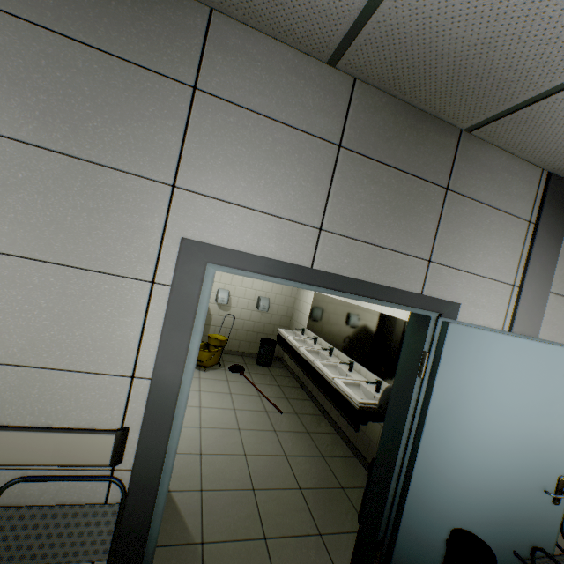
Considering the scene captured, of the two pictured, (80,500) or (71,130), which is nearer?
(71,130)

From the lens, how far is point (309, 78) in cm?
154

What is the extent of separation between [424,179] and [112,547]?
2.64m

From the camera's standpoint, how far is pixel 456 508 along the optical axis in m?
1.98

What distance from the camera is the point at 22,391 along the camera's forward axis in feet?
4.25

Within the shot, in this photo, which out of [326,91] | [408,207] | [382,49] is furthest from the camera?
[408,207]

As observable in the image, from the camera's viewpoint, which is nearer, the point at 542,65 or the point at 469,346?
the point at 542,65

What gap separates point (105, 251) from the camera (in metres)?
1.34

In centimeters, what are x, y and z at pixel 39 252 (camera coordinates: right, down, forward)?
(-109, -13, 126)

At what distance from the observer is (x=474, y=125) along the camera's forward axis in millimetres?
1784

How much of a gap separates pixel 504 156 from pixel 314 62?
1491 millimetres

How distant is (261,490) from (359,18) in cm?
360

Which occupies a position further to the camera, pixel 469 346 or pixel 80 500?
pixel 469 346

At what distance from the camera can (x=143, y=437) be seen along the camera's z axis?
1.44m

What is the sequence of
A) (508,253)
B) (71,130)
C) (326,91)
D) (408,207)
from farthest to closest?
(508,253) → (408,207) → (326,91) → (71,130)

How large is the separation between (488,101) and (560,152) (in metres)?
0.75

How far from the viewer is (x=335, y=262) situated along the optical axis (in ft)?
5.52

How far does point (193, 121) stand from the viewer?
54.9 inches

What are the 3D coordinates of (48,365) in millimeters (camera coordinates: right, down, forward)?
(-1090, 388, 1313)

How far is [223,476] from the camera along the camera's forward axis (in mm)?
2846

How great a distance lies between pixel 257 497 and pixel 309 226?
262 cm

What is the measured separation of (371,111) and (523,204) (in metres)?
1.39

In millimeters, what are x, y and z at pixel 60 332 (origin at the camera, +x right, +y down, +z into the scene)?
(-1034, 236, 1315)
